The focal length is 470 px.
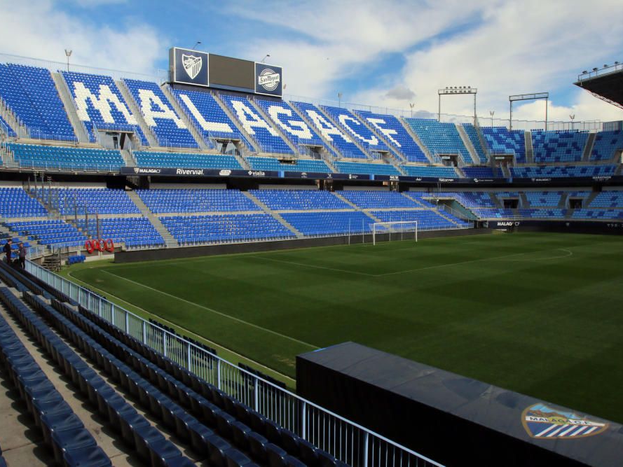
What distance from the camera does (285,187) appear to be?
5195cm

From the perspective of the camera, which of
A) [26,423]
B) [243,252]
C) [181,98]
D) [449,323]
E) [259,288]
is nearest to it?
[26,423]

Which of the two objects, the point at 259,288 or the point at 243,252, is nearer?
the point at 259,288

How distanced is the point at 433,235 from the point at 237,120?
24788mm

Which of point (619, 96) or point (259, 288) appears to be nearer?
point (259, 288)

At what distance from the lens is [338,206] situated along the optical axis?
49985 mm

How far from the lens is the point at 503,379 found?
1052cm

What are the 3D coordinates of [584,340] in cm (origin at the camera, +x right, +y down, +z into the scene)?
(765, 300, 1325)

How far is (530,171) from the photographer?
2439 inches

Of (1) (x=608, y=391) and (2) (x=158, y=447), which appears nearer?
(2) (x=158, y=447)

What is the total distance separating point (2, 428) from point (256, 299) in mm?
12670

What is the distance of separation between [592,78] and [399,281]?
40.9 m

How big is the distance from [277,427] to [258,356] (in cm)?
642

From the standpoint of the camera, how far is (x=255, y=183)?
4934 cm

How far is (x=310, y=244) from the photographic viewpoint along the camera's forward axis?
39.1m

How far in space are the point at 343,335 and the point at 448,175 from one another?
5025cm

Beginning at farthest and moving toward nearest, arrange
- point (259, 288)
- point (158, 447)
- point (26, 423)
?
point (259, 288)
point (26, 423)
point (158, 447)

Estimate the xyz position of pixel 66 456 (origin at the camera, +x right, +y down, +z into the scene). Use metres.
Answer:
(-2.58, 2.36, 5.03)

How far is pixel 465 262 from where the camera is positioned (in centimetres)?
2884

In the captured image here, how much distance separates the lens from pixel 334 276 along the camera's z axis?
24.4 metres

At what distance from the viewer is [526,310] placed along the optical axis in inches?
656

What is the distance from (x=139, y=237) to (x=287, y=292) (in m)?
17.5

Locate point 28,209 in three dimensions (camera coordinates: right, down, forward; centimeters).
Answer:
(-1952, -164, 3285)
